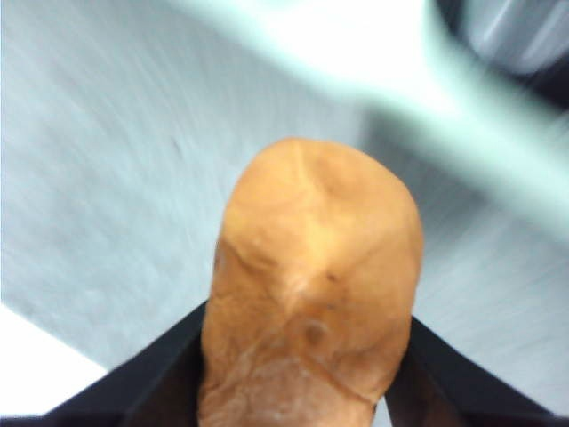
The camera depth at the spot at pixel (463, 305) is 20 cm.
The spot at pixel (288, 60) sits 19 cm from the camera.
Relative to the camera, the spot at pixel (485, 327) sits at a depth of 20 cm.
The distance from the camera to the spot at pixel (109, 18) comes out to 20 cm.
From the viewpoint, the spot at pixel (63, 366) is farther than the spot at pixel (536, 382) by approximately 5 cm.
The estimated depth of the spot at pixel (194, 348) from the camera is 9 cm.
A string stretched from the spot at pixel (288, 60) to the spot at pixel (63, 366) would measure 23 cm.
